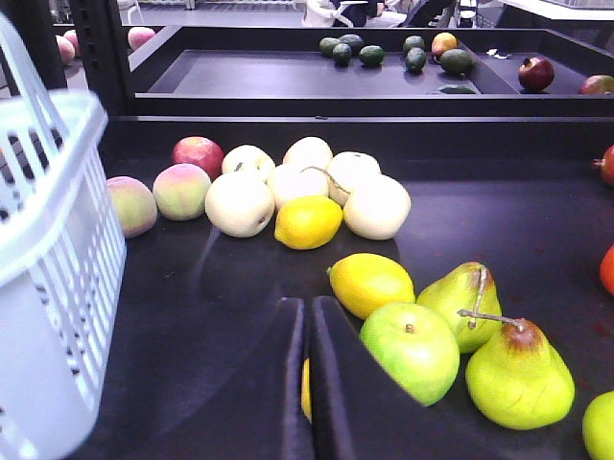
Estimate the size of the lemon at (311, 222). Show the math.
Actual size ≈ 8.1 cm
Endpoints: (275, 222), (341, 222)
Apparent size = 341 - 275 = 66 px
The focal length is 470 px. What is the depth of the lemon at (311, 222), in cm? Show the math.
Distance = focal length · actual size / apparent size = 470 · 8.1 / 66 = 57.7 cm
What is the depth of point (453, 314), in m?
0.412
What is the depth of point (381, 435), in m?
0.063
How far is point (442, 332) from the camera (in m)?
0.377
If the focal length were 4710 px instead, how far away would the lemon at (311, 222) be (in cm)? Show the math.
Distance = focal length · actual size / apparent size = 4710 · 8.1 / 66 = 578.0 cm
